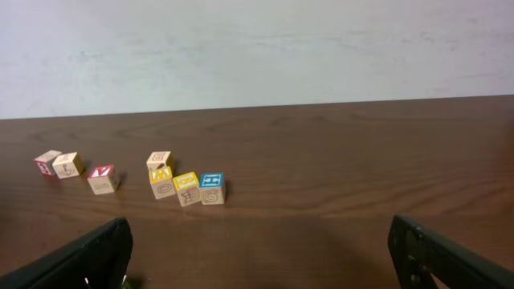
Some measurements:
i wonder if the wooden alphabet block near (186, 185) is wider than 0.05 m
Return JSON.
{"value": false}

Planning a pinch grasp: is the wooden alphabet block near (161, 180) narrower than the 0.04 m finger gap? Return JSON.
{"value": true}

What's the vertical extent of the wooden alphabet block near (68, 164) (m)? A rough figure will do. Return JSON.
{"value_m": 0.03}

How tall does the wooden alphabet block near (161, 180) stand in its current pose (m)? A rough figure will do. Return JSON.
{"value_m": 0.03}

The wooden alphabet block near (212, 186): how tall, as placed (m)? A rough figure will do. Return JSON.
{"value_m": 0.03}

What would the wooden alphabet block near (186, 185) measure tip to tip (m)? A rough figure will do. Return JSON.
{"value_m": 0.04}

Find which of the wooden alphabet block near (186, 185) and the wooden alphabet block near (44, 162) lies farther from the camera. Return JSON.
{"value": "wooden alphabet block near (44, 162)"}

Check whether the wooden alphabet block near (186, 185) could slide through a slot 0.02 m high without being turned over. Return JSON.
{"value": false}

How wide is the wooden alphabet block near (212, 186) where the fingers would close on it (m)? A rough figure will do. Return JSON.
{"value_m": 0.03}

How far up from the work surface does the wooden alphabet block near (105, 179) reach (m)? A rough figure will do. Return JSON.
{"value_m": 0.03}

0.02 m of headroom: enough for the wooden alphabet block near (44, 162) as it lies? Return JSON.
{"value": false}

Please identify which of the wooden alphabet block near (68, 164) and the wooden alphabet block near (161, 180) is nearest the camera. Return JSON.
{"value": "wooden alphabet block near (161, 180)"}

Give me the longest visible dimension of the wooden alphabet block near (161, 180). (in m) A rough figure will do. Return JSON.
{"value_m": 0.04}

